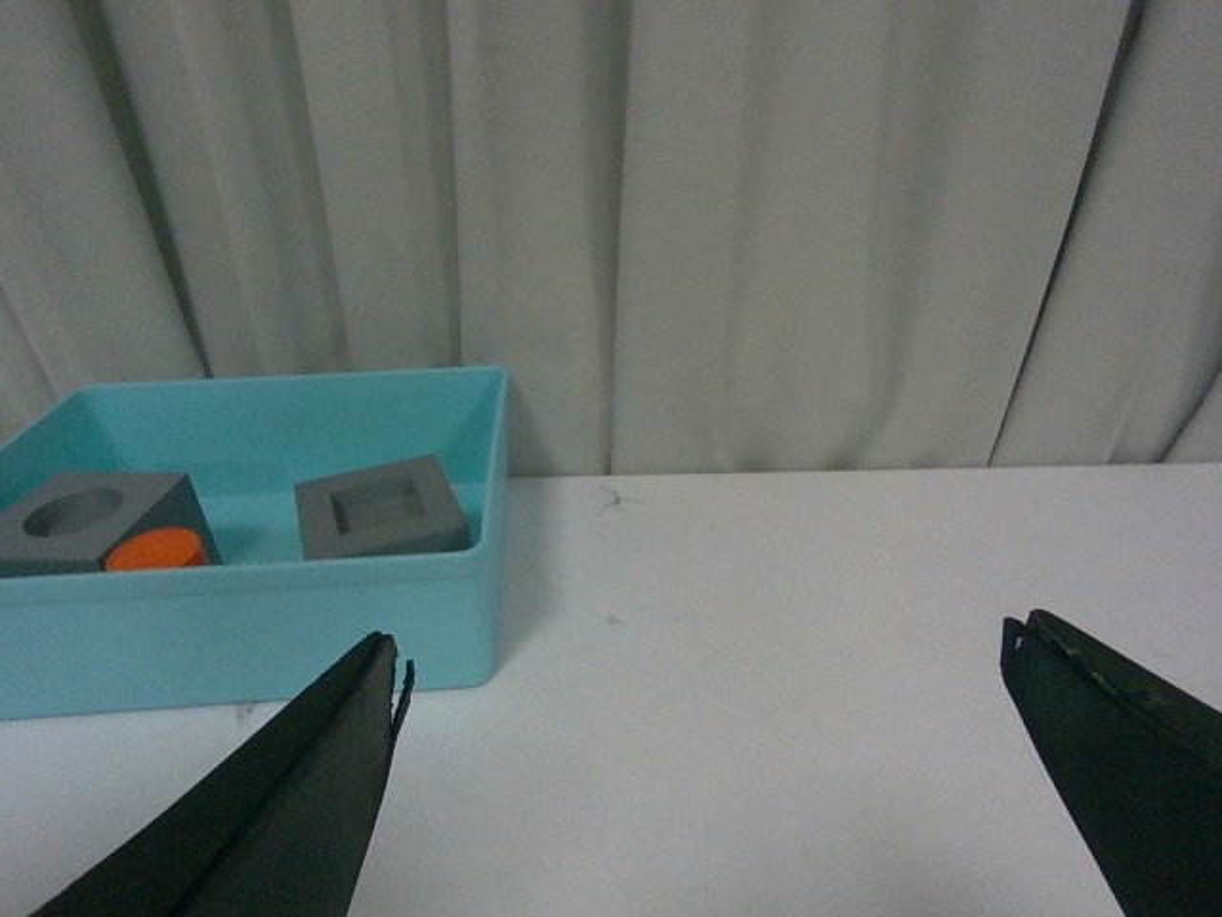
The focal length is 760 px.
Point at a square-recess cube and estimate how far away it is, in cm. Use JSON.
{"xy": [396, 507], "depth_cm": 46.8}
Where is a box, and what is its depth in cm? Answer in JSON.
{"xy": [239, 631], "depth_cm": 39.4}
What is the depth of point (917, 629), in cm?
48.0
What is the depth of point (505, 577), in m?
0.52
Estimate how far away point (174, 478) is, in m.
0.47
